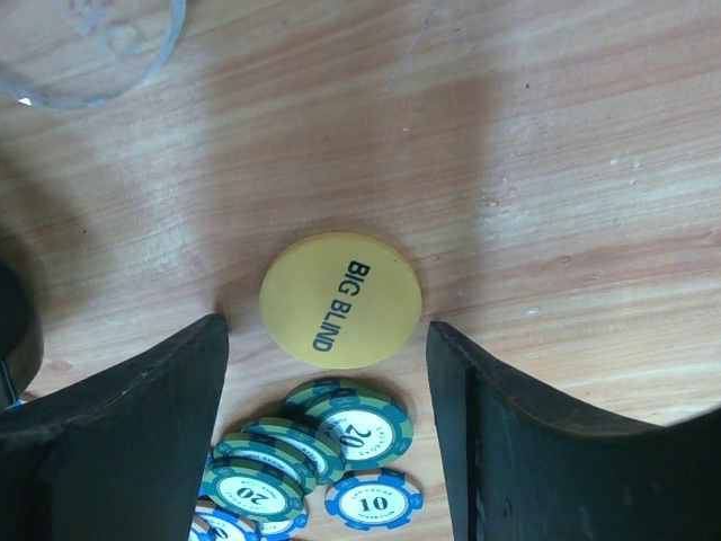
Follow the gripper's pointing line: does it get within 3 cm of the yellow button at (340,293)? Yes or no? Yes.
